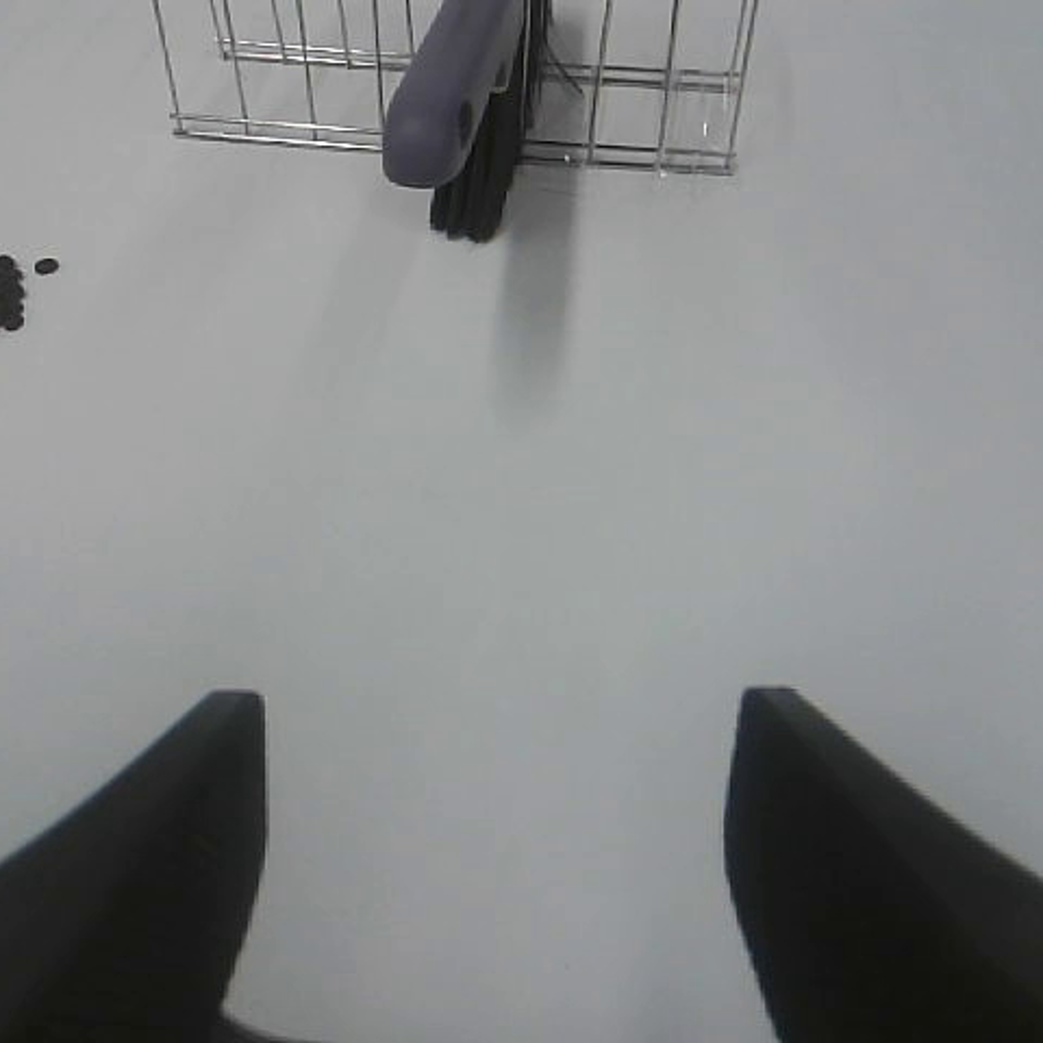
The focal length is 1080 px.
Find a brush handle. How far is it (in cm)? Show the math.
Location: (463, 55)
Edge pixels: (411, 66), (486, 106)
Span in pixels = sqrt((486 - 411)^2 + (106 - 66)^2) = 85 px
True span ≈ 2.9 cm
Depth = focal length * true span / span in pixels = 1080 * 2.9 / 85 = 36.8 cm
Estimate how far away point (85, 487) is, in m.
0.434
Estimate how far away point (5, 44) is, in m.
0.634
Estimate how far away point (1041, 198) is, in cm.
55.4
